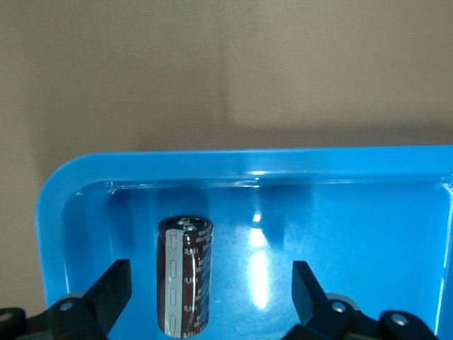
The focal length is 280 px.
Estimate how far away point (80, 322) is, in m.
0.092
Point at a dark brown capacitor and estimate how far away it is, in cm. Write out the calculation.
Location: (185, 277)
Endpoints: (157, 275), (210, 278)
Size in pixels = √((210 - 157)² + (278 - 275)²) = 53 px
Physical size ≈ 2.9 cm
Depth = focal length × physical size / size in pixels = 280 × 2.9 / 53 = 15.3 cm
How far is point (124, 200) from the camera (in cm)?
16.2
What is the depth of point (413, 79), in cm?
15.9
